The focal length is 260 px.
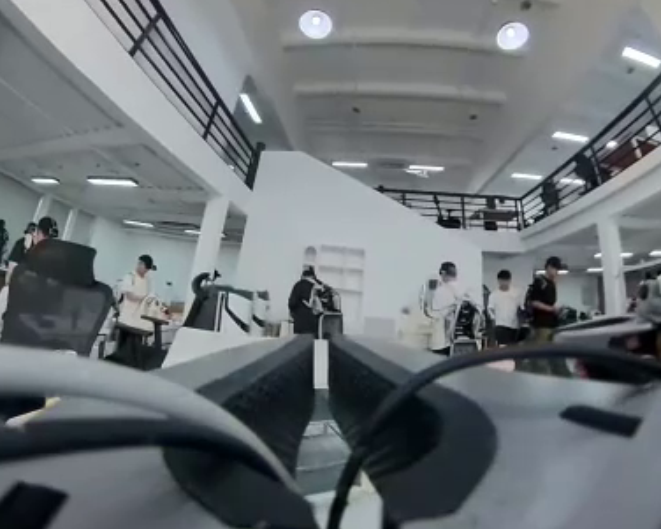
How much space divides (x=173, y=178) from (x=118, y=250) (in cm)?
431.9

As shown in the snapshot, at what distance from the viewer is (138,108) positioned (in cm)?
184.5

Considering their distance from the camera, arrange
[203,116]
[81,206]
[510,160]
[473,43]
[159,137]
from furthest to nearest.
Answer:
[510,160] > [81,206] > [473,43] > [203,116] > [159,137]

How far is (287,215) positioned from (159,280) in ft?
14.63

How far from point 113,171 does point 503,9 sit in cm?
788.2

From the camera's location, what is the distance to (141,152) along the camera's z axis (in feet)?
9.57

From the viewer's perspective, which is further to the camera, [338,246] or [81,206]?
[81,206]

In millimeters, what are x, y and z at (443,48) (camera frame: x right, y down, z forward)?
(2566, -4514, 4269)

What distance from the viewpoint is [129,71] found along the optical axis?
62.35 inches

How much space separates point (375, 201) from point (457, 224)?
305.7cm

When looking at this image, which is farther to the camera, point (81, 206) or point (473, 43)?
point (81, 206)

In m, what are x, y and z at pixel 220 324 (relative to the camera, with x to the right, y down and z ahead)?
(-1.265, 0.733, 3.016)

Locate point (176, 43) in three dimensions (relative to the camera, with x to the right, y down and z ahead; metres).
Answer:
(-1.908, -2.615, 2.204)

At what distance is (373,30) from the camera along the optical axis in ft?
13.36

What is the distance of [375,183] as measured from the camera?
947.5cm

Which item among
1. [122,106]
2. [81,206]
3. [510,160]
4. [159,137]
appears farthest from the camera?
[510,160]

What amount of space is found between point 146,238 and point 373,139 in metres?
7.37

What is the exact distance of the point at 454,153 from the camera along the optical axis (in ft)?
25.55

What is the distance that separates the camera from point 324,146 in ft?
26.98

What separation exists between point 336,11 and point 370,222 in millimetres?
4272

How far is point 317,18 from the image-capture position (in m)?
2.92

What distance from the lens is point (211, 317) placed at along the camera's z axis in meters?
2.97

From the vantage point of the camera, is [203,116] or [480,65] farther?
[480,65]
